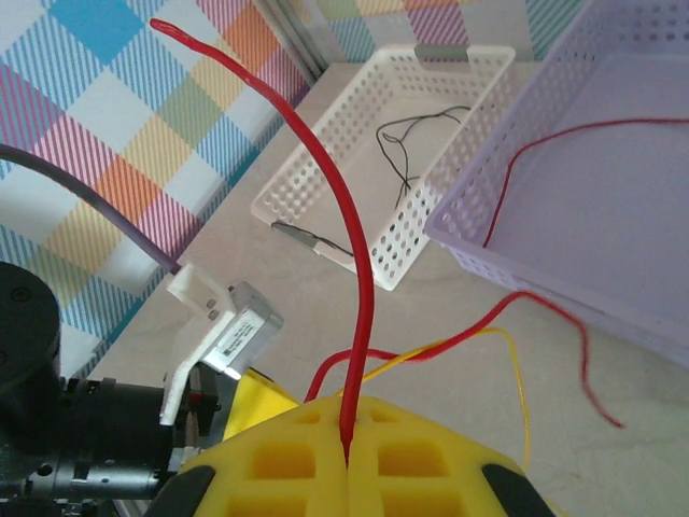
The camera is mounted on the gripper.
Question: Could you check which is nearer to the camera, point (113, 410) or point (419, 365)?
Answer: Point (113, 410)

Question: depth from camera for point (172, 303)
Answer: Roughly 65.4 centimetres

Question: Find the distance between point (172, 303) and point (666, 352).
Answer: Roughly 60.7 centimetres

